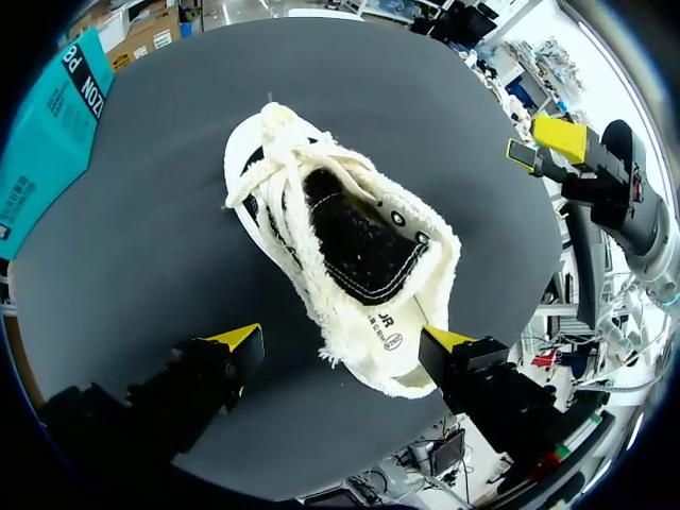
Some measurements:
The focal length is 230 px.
**Question:** How far off is the tongue located at (338,218) from the surface at (192,175)? Round it. Tell me briefly.
**Answer:** Best guess: 6 inches.

**Question:** Which lies at a shorter distance from the camera: the surface at (192,175) or the surface at (458,130)? Answer in a sentence.
**Answer:** Pretty sure it's the surface at (192,175).

**Question:** Which is farther from the spot the photo was taken from, the surface at (199,112) or the tongue located at (338,218)? Tell me briefly.
**Answer:** Farther: the surface at (199,112)

**Question:** Estimate depth: the surface at (480,251). Round it. Answer in a sentence.
**Answer:** I'd say 10 inches.

**Question:** What distance separates the surface at (323,392) from the camera? Round it. Answer in a sentence.
**Answer:** The camera is 6 inches from the surface at (323,392).

**Question:** Next: depth of the surface at (505,333) minus depth of the surface at (453,244). Round it. Answer in a sentence.
**Answer:** The surface at (505,333) is 5 inches farther back.

**Question:** What's the length of the vector from the surface at (458,130) to the surface at (505,333)? Round it. Tell me briefly.
**Answer:** Roughly 12 inches.

